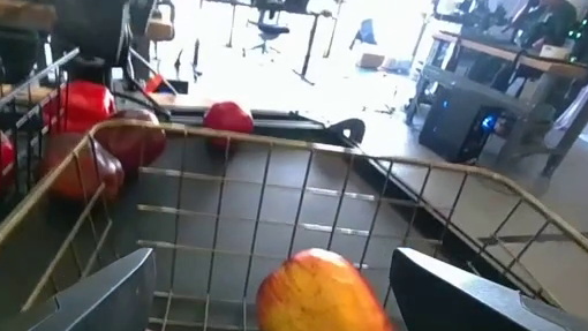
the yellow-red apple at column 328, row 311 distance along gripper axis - 8.3 cm.
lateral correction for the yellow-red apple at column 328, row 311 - Right.
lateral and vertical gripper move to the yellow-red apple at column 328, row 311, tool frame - Right by 3.4 cm, down by 7.4 cm.
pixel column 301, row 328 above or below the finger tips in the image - Below.
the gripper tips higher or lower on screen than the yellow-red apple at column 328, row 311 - Higher.
